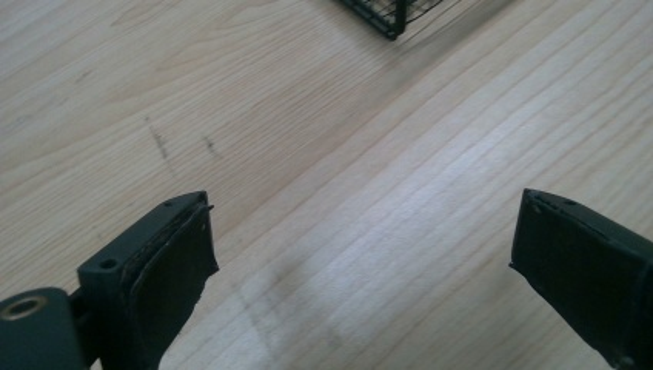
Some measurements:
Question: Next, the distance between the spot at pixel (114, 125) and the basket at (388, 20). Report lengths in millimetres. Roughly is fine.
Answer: ~148 millimetres.

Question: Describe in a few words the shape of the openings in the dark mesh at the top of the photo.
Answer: Small and roughly four-sided

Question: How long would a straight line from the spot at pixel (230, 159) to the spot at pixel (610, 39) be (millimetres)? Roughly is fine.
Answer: ~178 millimetres.

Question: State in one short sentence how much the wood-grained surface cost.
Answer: The photo doesn't show what the wood-grained surface cost, so I can't tell.

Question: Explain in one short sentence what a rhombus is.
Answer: A rhombus is a flat four-sided shape whose sides are all the same length.

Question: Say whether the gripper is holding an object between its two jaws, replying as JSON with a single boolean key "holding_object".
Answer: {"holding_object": false}

